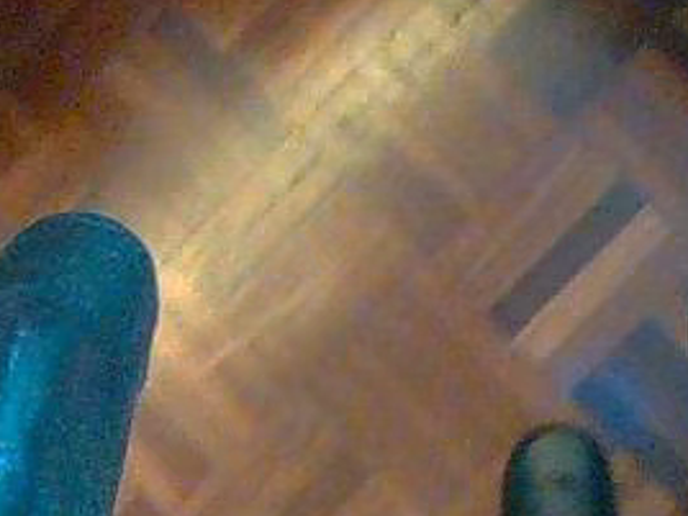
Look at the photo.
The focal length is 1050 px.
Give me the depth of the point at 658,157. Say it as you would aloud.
Sixty-seven centimetres.
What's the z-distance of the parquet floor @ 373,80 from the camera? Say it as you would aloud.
Sixty-nine centimetres.
